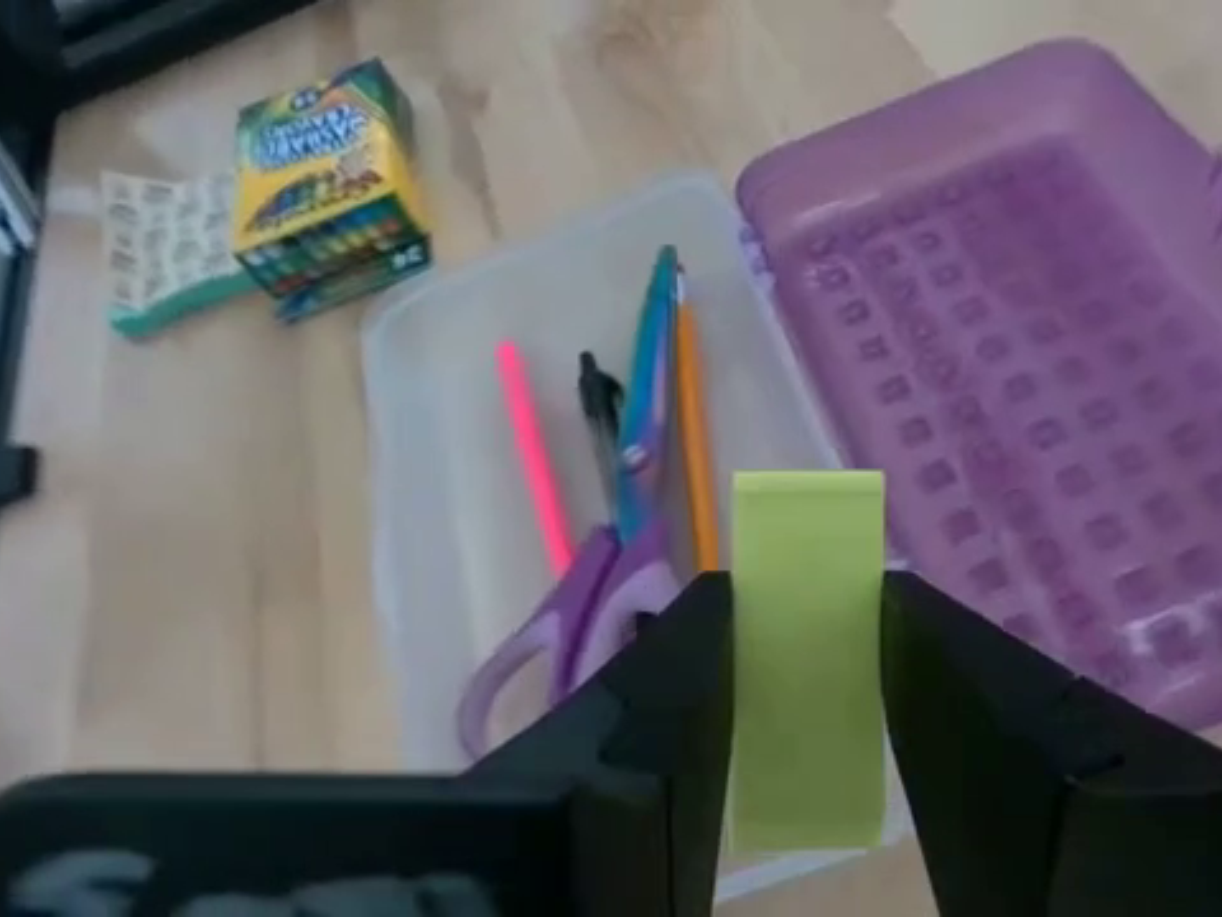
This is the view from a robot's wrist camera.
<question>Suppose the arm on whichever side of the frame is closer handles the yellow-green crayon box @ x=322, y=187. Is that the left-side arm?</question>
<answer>Yes.</answer>
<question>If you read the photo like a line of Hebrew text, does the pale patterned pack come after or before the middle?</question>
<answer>After.</answer>
